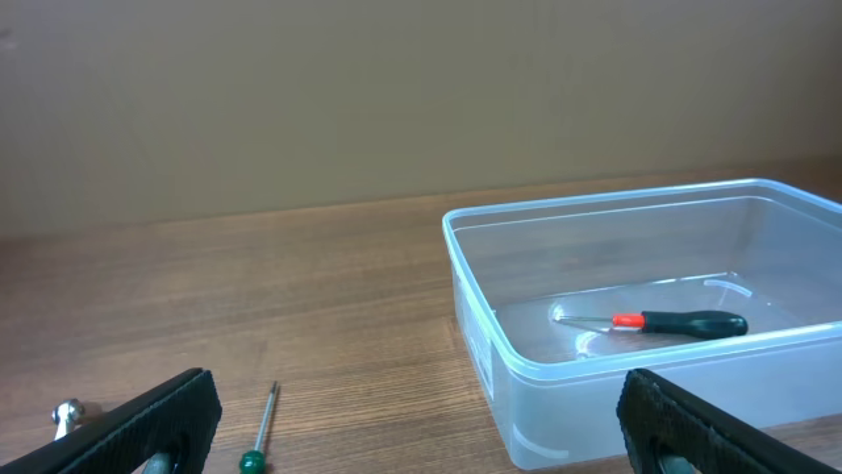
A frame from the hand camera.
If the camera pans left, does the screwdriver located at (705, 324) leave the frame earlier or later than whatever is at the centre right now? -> earlier
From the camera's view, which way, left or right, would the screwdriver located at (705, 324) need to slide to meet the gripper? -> left
